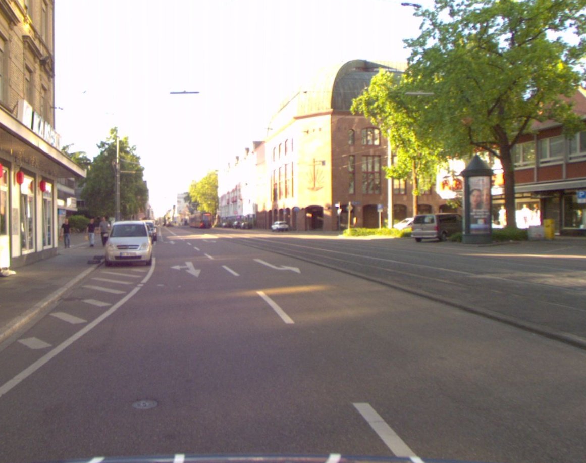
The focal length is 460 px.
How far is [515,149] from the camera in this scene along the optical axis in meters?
41.1

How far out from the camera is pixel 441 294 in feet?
32.6

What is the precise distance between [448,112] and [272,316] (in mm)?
26321

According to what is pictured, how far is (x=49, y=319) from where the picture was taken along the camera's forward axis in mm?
7306

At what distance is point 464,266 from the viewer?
15817mm

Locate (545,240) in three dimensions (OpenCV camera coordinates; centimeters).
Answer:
(1485, 50, 3340)

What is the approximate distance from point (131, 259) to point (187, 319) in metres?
8.36

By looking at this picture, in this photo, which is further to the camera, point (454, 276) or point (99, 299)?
point (454, 276)

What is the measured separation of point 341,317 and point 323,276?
5181 millimetres

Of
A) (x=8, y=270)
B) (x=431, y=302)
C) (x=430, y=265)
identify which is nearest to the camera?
(x=431, y=302)

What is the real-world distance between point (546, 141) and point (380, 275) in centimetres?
3065

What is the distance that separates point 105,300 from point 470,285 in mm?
8110

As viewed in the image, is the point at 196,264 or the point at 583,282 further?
the point at 196,264

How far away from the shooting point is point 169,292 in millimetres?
10350

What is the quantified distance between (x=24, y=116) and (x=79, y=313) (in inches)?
266

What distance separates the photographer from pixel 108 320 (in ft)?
23.9

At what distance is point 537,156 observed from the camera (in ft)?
128

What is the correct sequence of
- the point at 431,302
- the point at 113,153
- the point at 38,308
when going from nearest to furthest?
the point at 38,308, the point at 431,302, the point at 113,153

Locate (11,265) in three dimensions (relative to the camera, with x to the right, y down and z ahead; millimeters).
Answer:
(-8868, 1086, 12815)

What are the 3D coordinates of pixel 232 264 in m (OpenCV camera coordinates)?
(-2.34, 1.20, 16.55)

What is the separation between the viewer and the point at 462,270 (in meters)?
14.7

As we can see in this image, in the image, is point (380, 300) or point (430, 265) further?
point (430, 265)

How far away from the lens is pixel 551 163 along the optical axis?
3816 centimetres
